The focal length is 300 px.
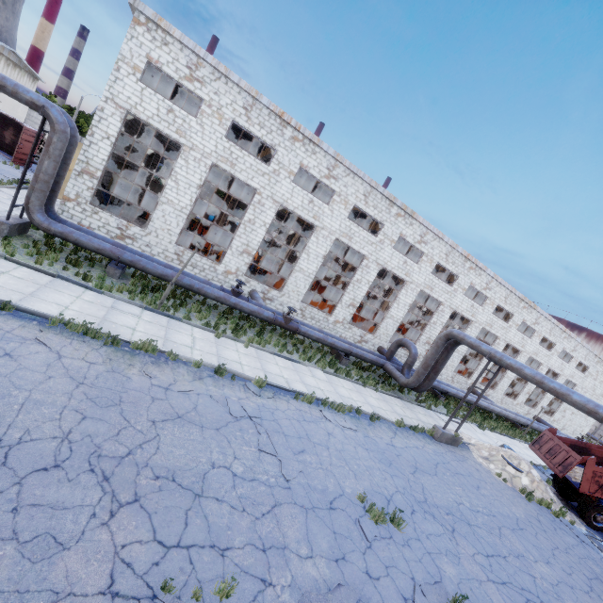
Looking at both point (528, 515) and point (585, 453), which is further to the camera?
point (585, 453)

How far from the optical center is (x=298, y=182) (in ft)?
99.4

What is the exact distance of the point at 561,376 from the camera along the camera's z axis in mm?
35719

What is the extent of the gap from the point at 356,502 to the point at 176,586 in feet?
16.3

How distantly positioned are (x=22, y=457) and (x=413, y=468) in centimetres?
1135

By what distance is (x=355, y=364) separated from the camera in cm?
2008

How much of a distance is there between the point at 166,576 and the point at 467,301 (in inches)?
1114

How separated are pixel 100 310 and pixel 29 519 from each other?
733 cm

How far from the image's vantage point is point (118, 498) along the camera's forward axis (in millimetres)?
5035

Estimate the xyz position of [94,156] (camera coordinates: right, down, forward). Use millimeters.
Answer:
(-10434, -7296, 15211)

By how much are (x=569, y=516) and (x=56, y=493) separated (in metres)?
20.8

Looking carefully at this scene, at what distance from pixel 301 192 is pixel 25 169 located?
515 inches

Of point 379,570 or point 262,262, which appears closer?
point 379,570

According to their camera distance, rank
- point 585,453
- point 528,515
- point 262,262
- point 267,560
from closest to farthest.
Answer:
point 267,560, point 528,515, point 585,453, point 262,262

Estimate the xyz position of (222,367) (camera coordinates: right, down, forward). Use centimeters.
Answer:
(-279, 236, 1070)

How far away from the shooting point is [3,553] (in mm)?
3766

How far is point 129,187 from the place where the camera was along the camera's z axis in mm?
28109

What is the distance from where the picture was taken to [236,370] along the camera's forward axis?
11258mm

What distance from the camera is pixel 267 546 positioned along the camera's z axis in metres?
5.58

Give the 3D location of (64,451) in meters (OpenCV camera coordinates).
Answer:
(-4.17, 2.64, 5.30)

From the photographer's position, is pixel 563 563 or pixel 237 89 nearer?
pixel 563 563

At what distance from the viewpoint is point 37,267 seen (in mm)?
10500

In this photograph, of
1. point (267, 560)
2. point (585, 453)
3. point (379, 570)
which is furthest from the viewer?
point (585, 453)
